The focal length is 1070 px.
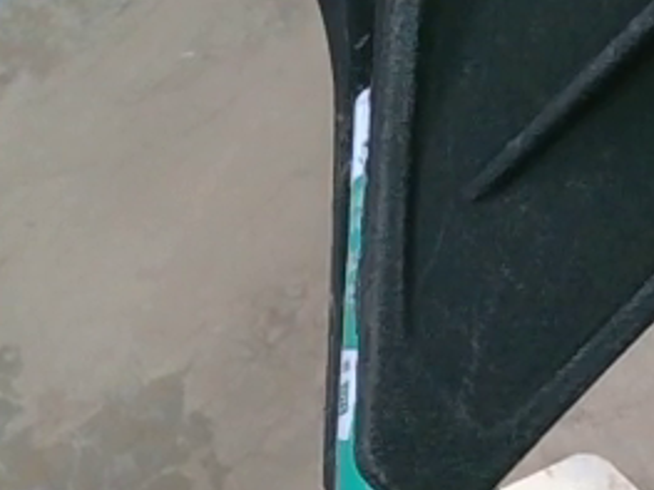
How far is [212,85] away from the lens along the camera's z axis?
25.55 inches

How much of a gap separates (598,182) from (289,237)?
0.447 m

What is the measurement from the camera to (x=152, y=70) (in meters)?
0.662

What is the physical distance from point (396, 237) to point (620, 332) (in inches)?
1.03

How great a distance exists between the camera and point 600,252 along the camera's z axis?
115mm

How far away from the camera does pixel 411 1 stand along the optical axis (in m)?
0.120

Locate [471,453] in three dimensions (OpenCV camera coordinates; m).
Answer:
(0.015, 0.022, 0.109)

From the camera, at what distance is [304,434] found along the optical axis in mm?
482

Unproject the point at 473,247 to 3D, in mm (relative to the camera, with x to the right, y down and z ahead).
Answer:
(16, 0, 116)

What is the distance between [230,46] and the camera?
2.199ft

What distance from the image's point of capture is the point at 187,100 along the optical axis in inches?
25.30

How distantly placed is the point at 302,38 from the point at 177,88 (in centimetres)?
8.0

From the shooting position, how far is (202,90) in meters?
0.646

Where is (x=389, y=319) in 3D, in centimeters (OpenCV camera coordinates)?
(0.7, 0.8, 11.3)

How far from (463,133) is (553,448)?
36.5 cm

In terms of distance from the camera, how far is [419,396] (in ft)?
0.363
